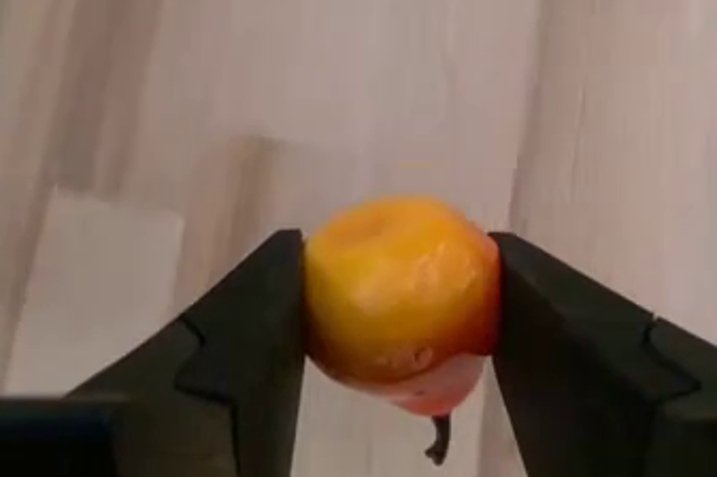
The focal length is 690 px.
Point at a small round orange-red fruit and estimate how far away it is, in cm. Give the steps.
Location: (401, 290)
Edges: (317, 230), (482, 365)
Size in the image = √((482 − 317)² + (365 − 230)²) = 213 px
Physical size ≈ 2.8 cm
Distance = focal length × physical size / size in the image = 690 × 2.8 / 213 = 9.1 cm
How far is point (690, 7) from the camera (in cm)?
20.7
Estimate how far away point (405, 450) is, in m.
0.19
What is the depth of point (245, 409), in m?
0.06
